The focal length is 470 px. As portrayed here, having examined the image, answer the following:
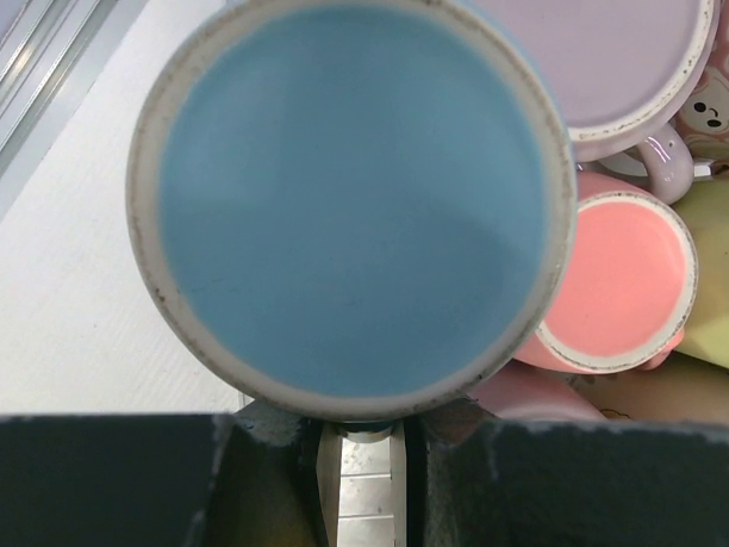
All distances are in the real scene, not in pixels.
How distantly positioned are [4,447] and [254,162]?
55mm

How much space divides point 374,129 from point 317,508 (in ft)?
0.194

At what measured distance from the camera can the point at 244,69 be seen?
77 millimetres

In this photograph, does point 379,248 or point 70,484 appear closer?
point 70,484

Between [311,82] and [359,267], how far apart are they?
0.032m

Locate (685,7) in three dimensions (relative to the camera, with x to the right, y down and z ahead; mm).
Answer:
(102, -84, 146)

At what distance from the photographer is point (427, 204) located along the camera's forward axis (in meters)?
0.079

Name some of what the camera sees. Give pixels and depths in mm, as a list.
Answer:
- light blue cup (347, 203): 79 mm

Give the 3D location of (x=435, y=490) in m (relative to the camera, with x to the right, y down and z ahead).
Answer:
(0.008, 0.024, 0.052)

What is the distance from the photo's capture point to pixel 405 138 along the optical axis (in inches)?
3.08

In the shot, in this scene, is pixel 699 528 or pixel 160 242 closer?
pixel 699 528

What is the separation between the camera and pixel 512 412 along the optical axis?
0.164 meters

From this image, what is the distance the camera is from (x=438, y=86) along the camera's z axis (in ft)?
0.254

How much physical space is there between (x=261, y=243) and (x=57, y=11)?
27.3cm

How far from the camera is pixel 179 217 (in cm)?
7.8

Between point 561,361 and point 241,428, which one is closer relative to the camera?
point 241,428

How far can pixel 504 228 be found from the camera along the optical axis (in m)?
0.079

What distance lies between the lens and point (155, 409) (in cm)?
28.7
